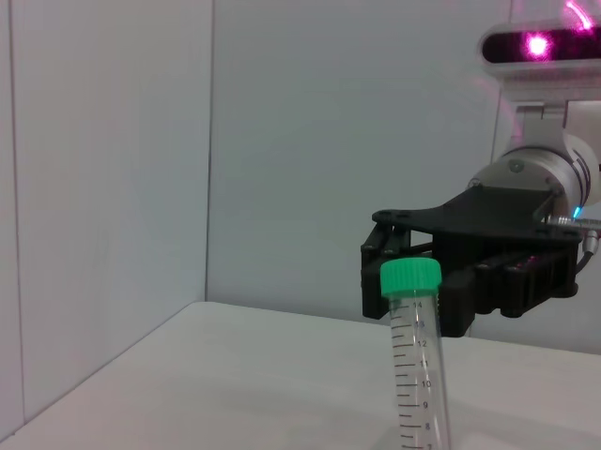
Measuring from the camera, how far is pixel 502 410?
0.584 m

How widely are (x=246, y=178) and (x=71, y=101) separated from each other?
32.4 cm

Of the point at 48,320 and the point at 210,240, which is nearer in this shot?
the point at 48,320

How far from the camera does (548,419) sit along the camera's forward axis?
1.882 feet

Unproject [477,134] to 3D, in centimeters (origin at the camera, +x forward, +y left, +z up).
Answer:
(71.7, -22.8, 11.7)

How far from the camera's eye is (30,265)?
0.476 m

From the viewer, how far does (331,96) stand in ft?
2.427

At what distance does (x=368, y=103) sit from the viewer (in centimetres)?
73.3

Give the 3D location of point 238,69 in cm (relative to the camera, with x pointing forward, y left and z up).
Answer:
(75.6, 7.2, 20.9)

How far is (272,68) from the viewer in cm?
74.7

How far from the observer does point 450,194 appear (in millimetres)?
741

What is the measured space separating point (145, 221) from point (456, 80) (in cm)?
41.1

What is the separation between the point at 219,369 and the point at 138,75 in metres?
0.322

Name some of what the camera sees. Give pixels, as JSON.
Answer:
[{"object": "test tube", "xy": [413, 376]}]

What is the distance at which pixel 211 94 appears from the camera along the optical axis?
768 mm

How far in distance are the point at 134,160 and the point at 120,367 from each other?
221 mm

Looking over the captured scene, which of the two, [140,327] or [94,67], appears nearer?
[94,67]

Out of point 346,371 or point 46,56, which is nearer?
point 46,56
